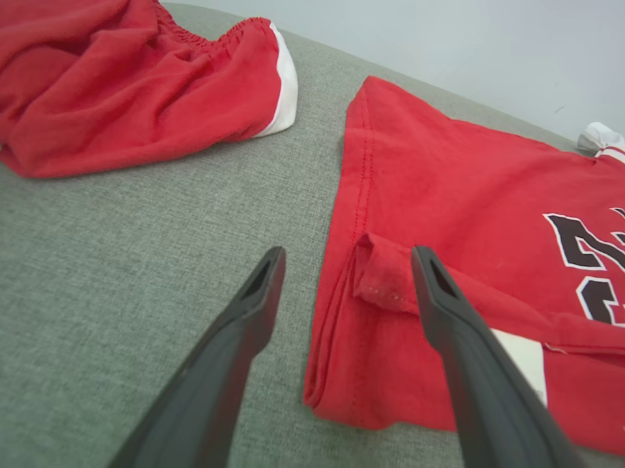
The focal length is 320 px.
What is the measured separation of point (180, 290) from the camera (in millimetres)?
122

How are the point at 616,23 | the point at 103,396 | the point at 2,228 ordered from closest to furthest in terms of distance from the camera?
the point at 103,396, the point at 2,228, the point at 616,23

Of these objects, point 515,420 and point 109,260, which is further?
point 109,260

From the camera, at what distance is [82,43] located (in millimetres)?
157

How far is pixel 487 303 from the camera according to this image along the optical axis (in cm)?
12.0

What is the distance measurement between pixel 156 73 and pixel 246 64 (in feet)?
0.166

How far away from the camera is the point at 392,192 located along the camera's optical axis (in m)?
0.163

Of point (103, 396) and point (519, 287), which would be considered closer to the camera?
point (103, 396)

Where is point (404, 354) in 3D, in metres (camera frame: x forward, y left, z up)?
(0.112, -0.032, -0.043)

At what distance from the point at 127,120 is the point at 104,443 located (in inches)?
5.01

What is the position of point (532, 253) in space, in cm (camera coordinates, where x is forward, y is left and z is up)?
(16.2, -11.9, -1.1)

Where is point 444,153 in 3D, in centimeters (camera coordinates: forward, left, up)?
(19.8, -8.5, 5.2)

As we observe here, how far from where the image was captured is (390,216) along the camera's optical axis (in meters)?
0.153

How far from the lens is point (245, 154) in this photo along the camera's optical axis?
16.9 cm

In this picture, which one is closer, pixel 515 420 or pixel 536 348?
pixel 515 420

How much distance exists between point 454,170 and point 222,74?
0.473 feet

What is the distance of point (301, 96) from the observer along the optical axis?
8.67 inches

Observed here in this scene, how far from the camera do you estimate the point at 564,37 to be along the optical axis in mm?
412

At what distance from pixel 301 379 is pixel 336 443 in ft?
0.076

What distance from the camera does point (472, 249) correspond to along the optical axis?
15.6 centimetres

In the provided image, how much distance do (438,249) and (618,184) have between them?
23.2 centimetres

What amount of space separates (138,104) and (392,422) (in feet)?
0.562

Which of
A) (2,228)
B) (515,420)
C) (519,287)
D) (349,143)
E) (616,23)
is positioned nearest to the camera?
(515,420)
